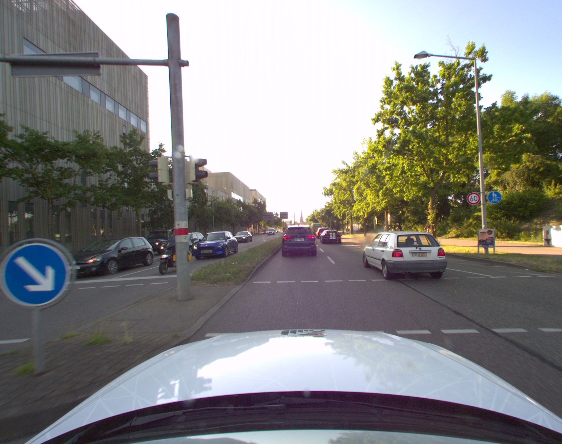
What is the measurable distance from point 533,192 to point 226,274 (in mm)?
24276

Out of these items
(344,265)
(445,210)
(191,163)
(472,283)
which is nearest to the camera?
(191,163)

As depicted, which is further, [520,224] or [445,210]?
[445,210]

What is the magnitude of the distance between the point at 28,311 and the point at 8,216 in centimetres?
2461

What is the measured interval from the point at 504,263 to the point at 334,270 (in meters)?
6.37

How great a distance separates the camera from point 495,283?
21.7ft

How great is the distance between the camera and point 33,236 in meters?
25.7

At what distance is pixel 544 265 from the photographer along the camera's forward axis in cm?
846

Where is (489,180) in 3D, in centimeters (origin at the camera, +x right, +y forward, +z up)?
(2006, 2471, 395)

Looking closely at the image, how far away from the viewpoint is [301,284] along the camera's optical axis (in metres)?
7.46

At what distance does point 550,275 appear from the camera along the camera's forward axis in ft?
24.3

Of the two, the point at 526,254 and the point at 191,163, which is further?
the point at 526,254

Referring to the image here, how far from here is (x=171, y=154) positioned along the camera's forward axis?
6161 millimetres

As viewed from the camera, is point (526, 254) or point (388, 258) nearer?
point (388, 258)

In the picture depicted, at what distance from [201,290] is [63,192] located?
64.5 ft

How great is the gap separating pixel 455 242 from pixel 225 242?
16276 mm

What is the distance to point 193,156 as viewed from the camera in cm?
617

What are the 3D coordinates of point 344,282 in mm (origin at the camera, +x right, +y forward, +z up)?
(1759, 7346, -1668)

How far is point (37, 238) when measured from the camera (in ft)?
85.4

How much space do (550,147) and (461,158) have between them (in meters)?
22.1

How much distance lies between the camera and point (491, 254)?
11510 mm

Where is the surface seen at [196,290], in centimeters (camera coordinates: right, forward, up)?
(-208, 687, -169)

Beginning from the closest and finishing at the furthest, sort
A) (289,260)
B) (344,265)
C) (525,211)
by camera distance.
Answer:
(344,265)
(289,260)
(525,211)
